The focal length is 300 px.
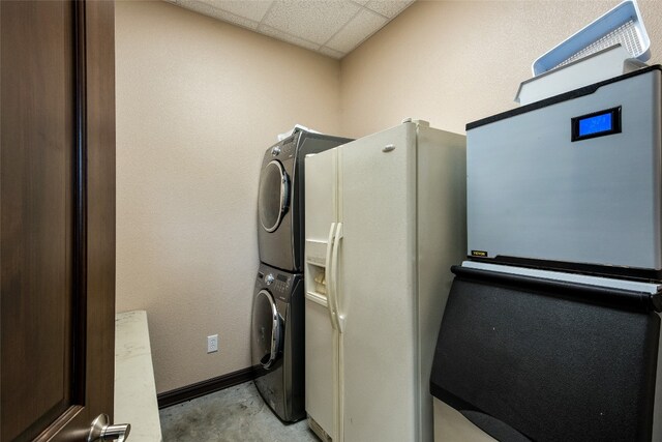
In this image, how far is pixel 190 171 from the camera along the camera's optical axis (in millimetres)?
2248

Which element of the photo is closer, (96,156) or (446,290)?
(96,156)

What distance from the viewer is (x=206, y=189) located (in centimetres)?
230

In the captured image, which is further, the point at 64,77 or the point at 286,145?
the point at 286,145

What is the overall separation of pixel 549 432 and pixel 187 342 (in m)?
2.23

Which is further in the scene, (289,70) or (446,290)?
(289,70)

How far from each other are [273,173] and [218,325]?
127 cm

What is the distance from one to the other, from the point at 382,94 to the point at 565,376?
2.20 metres

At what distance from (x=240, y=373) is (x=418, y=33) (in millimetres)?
2896

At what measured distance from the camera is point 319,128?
284cm

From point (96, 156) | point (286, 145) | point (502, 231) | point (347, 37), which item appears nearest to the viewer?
point (96, 156)

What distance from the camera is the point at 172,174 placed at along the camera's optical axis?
2.18 m

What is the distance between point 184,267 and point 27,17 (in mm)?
2036

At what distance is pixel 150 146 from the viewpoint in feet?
6.89

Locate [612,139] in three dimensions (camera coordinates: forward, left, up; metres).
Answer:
(0.77, -0.73, 0.21)

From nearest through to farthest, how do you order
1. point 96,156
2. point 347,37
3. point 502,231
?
point 96,156
point 502,231
point 347,37

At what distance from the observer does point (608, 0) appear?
126cm

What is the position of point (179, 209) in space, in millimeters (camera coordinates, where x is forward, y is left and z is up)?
(2205, 1121, 84)

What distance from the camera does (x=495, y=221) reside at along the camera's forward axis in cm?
106

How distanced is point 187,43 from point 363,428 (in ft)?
8.87

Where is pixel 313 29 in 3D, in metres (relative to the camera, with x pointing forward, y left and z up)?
(2.39, 0.14, 1.54)

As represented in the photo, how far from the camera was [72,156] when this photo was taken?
0.51 metres

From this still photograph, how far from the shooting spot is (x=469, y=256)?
116cm
